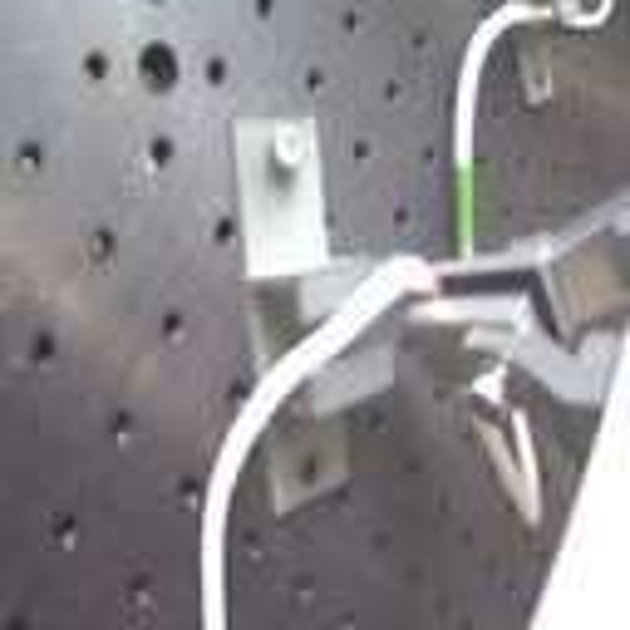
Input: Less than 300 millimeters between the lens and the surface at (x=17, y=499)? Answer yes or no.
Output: Yes.
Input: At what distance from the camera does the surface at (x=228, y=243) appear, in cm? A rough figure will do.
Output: 14 centimeters.
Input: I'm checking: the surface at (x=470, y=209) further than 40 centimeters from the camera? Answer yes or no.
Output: No.
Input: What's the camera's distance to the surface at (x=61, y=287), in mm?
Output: 115 millimeters.
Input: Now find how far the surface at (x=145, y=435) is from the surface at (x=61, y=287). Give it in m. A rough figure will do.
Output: 0.04 meters.
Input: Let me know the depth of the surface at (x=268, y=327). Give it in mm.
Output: 147 millimeters.
